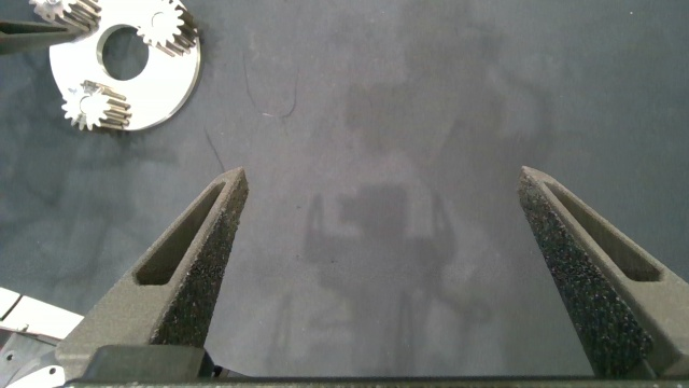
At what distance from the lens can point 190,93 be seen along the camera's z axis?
31.6 cm

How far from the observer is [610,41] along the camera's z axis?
11.60 inches

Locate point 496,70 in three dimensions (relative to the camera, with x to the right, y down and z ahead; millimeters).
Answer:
(128, -107, 301)

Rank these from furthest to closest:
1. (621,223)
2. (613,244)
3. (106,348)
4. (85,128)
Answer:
(85,128) > (621,223) > (613,244) > (106,348)

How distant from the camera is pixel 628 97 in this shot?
0.295m

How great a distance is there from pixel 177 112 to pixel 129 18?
9.0cm

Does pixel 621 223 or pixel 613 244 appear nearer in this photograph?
pixel 613 244

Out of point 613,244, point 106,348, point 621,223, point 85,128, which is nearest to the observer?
point 106,348

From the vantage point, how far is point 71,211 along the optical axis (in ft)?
1.081

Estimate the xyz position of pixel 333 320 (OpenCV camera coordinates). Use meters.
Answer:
(-0.015, 0.114, 0.317)

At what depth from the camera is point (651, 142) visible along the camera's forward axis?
0.967 feet

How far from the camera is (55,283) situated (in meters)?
0.333

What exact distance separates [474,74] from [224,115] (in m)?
0.225

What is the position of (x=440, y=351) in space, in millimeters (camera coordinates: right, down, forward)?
(82, 141, 311)

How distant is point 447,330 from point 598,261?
0.254m

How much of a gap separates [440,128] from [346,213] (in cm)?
11.2

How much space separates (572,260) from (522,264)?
237 mm

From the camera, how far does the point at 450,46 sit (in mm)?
303

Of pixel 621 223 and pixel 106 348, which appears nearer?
pixel 106 348

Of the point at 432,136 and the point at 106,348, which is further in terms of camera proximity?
the point at 432,136

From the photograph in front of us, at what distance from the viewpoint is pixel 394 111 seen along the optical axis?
308 mm

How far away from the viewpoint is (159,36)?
0.920ft

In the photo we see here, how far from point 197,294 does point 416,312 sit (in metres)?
0.259
